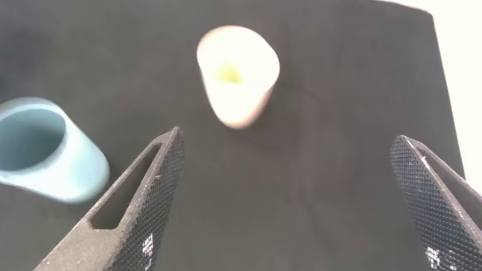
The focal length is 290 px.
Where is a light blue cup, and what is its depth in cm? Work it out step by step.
Pixel: (30, 130)
Opposite edges: (34, 191), (60, 108)
Span in pixels = √((60 - 34)² + (191 - 108)²) = 87 px
Actual span ≈ 7.9 cm
Depth = focal length · actual span / span in pixels = 290 · 7.9 / 87 = 26.3 cm
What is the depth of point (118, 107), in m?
0.367
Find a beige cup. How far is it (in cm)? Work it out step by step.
Pixel: (237, 56)
Opposite edges: (229, 25), (253, 121)
Span in pixels = √((253 - 229)² + (121 - 25)²) = 99 px
Actual span ≈ 11.8 cm
Depth = focal length · actual span / span in pixels = 290 · 11.8 / 99 = 34.6 cm
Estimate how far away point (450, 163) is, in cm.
41.6
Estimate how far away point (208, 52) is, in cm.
30.5
